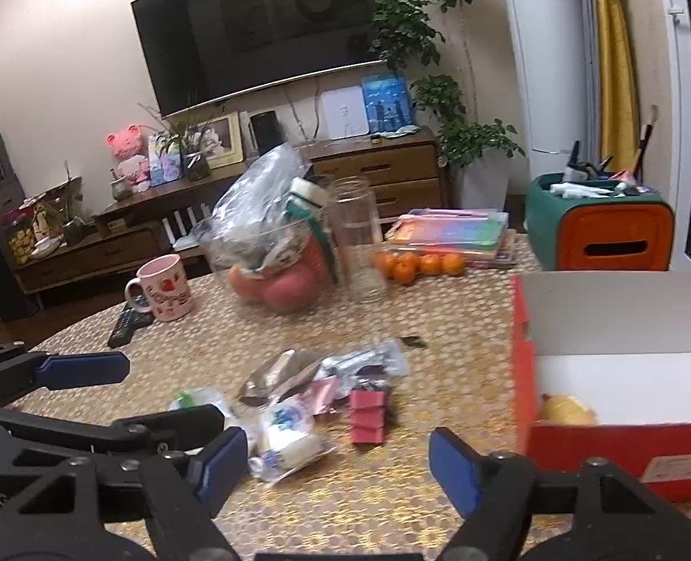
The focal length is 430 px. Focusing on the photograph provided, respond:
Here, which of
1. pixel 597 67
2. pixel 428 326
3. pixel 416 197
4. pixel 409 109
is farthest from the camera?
pixel 409 109

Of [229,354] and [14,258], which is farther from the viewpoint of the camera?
[14,258]

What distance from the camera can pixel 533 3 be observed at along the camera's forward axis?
127.6cm

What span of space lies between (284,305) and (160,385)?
0.713ft

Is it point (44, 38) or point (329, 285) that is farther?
point (44, 38)

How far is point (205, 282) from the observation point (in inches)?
32.84

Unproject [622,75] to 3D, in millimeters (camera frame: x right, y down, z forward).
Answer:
(981, -771, 1190)

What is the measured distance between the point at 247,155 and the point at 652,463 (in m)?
2.10

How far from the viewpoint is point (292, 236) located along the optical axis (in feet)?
2.00

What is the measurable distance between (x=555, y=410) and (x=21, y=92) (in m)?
2.96

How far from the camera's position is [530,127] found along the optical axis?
1586 millimetres

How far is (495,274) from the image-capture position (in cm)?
64.2

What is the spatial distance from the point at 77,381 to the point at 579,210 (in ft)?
1.73

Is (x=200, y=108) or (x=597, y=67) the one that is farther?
(x=200, y=108)

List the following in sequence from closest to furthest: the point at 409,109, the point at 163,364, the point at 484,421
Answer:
1. the point at 484,421
2. the point at 163,364
3. the point at 409,109

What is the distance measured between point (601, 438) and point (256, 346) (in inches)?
18.35

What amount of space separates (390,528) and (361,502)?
0.04 metres

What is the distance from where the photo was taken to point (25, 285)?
2.18m

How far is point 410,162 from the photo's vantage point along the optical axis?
1691mm

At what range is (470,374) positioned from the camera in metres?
0.46

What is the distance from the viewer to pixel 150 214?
6.521 ft

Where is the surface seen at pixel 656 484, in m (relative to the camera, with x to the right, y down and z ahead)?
(0.246, 0.149, 0.244)

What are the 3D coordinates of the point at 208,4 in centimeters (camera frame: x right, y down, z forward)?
(-62.9, -133.1, 167.2)
